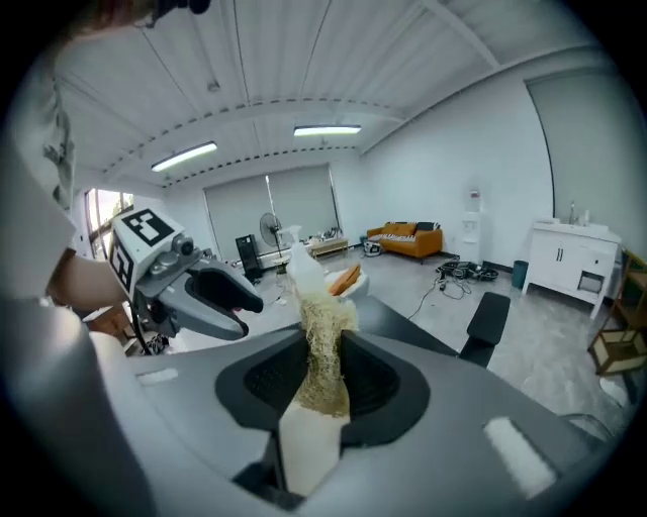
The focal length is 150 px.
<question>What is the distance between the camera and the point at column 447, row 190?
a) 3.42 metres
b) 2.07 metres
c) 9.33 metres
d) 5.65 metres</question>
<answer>b) 2.07 metres</answer>
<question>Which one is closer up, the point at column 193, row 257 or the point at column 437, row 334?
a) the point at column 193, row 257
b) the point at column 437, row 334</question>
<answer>a) the point at column 193, row 257</answer>
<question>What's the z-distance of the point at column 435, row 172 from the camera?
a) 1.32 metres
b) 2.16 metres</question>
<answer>b) 2.16 metres</answer>
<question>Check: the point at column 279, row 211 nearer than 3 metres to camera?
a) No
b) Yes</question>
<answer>a) No</answer>
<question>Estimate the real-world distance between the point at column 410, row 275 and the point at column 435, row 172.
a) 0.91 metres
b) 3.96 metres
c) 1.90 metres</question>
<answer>c) 1.90 metres</answer>
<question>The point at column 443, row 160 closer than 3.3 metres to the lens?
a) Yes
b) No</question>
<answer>a) Yes</answer>
